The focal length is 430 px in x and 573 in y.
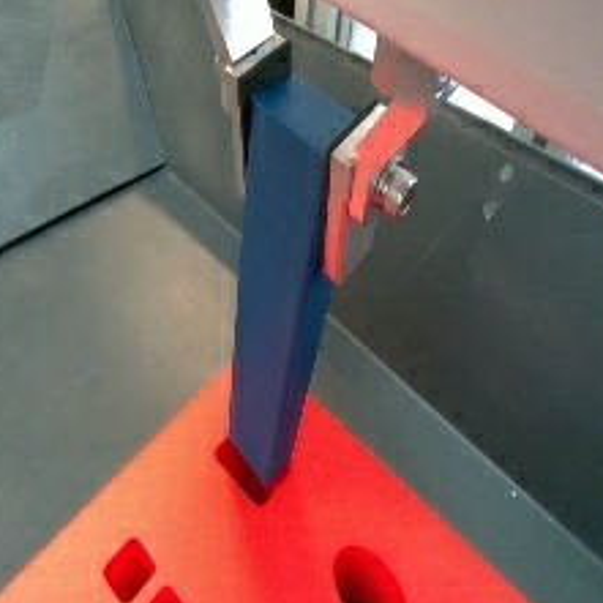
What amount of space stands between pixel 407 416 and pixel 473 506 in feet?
0.201

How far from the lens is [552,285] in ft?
0.862

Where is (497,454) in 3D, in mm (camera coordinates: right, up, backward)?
(136, -79, -300)

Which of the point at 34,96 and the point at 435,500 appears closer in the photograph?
the point at 435,500

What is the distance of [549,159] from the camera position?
251 mm

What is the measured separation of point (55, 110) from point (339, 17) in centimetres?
28.1

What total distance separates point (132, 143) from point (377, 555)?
0.388 m

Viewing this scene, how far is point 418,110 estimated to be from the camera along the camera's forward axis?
0.101 m

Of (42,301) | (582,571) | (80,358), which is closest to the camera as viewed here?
(582,571)

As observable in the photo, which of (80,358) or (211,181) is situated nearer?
(80,358)

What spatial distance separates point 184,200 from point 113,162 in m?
0.079

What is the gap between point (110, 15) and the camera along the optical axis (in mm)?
446

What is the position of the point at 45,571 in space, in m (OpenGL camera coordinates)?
(-0.116, -0.092, -0.184)

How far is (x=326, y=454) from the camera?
0.775 ft

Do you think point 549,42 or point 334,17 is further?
point 334,17

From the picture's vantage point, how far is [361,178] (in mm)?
115

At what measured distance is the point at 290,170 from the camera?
0.415ft

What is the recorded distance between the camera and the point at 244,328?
17.6cm

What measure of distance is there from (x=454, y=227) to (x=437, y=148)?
0.041 meters

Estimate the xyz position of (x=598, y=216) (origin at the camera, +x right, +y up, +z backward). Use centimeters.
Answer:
(16.4, 3.5, -24.2)

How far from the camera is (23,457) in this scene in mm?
263

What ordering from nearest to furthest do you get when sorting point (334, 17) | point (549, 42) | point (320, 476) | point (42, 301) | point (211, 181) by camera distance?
point (549, 42) < point (320, 476) < point (42, 301) < point (334, 17) < point (211, 181)

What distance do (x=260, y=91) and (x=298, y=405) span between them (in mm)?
106
